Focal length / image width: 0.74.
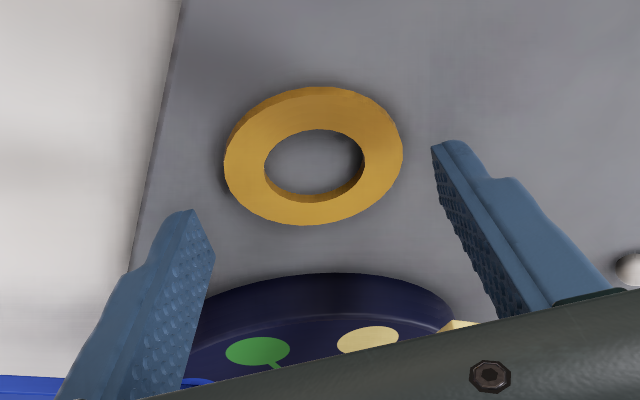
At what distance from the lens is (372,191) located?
17.3cm

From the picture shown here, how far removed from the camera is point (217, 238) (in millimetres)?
189

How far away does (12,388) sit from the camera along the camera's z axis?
203 mm

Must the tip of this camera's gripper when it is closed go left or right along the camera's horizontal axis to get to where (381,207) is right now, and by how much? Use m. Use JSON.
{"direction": "right", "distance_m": 0.025}

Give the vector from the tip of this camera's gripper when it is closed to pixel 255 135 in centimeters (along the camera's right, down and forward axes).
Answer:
(-1.9, -2.1, -0.6)

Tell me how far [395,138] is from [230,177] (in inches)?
2.19

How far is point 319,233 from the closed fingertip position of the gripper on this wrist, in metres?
0.043

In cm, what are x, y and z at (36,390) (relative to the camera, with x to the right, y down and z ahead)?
(-12.2, 8.2, 20.6)

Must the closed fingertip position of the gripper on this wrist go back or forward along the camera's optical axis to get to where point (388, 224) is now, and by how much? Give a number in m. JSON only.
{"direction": "forward", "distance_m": 0.042}

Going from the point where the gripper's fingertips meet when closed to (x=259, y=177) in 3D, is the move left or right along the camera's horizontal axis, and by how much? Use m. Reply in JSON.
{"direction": "left", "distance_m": 0.019}

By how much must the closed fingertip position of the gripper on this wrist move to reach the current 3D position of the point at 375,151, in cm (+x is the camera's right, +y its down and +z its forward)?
(1.9, -1.7, 0.5)

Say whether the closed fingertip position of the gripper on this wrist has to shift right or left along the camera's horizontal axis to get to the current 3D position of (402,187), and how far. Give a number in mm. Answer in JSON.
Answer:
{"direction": "right", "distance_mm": 32}

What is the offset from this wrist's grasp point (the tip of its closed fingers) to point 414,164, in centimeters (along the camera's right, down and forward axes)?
(3.5, -1.4, 1.8)

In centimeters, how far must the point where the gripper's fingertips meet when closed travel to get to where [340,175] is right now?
2.2

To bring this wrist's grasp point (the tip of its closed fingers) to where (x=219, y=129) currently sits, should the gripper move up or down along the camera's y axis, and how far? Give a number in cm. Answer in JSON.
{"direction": "up", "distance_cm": 2.3}

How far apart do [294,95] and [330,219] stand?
5.8cm

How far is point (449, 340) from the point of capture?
6.2cm

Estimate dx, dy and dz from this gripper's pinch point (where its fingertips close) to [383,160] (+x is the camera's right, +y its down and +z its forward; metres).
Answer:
(0.022, -0.015, 0.009)

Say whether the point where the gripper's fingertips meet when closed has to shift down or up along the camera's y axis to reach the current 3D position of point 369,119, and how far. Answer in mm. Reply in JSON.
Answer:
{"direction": "up", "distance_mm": 26}
